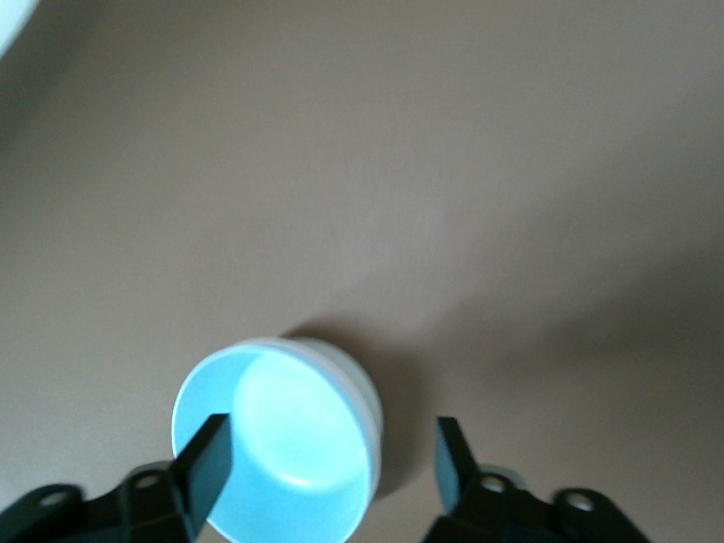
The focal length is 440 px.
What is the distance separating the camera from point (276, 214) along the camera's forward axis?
0.932 ft

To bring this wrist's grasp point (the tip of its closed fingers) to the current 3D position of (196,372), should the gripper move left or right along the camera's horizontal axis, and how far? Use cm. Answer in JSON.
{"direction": "left", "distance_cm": 7.8}

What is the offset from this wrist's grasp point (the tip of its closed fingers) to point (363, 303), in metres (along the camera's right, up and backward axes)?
(0.010, 0.041, -0.108)

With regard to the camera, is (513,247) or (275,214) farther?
(275,214)

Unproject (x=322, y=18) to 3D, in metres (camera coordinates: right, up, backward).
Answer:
(-0.025, 0.154, -0.262)

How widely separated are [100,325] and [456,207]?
0.281 m

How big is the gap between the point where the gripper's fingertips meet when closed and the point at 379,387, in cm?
11.2

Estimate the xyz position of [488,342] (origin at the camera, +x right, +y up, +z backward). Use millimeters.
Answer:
(71, -40, -251)

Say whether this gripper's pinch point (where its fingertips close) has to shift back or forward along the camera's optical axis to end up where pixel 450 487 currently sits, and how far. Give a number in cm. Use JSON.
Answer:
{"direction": "back", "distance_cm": 4.1}

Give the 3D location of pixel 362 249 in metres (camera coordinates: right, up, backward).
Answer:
(-0.001, 0.015, -0.269)

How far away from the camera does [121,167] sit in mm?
315

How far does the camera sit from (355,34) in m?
0.257

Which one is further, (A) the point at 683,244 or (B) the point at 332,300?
(B) the point at 332,300

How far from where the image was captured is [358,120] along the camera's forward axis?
0.262 meters

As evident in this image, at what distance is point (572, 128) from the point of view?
0.743ft

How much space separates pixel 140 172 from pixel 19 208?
0.400ft

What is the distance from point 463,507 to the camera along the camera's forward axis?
10.0cm

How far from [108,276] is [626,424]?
0.356m

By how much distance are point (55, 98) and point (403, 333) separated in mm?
312

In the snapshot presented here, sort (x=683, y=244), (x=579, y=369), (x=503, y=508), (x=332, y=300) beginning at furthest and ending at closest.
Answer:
(x=332, y=300)
(x=579, y=369)
(x=683, y=244)
(x=503, y=508)

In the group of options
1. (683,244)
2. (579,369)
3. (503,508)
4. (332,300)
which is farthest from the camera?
(332,300)

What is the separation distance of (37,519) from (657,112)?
28.0 cm

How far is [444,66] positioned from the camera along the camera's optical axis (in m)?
0.244

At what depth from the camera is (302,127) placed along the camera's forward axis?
0.273 metres

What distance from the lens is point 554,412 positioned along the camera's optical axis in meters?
0.243

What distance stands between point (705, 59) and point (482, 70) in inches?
4.04

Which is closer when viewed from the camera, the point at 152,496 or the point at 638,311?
the point at 152,496
